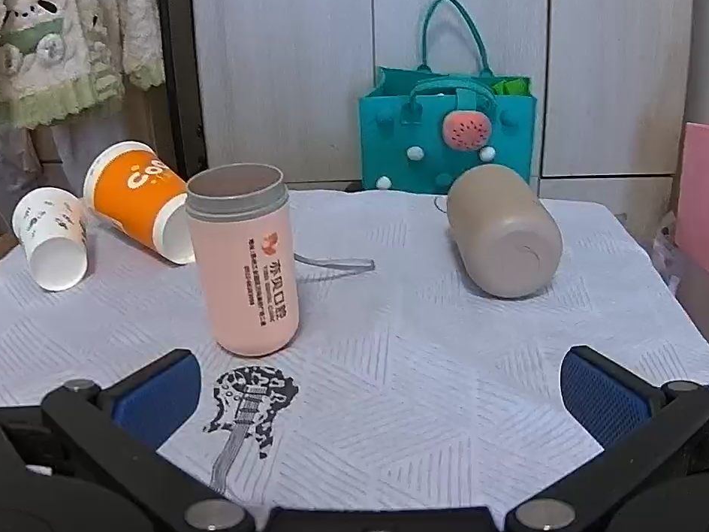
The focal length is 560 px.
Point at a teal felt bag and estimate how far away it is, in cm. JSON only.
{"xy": [426, 128], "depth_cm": 93.4}
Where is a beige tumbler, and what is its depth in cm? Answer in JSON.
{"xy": [509, 240], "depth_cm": 39.4}
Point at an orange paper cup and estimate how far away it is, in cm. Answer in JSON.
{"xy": [134, 190], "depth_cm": 46.3}
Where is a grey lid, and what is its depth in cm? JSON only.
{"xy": [263, 193], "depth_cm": 30.8}
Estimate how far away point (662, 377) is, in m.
0.328
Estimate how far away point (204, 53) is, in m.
1.050
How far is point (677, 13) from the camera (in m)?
1.046
